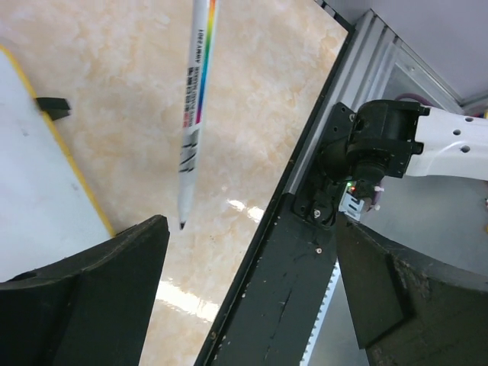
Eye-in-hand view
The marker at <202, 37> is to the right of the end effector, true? No.
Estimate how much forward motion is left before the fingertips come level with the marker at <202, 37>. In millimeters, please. 51mm.
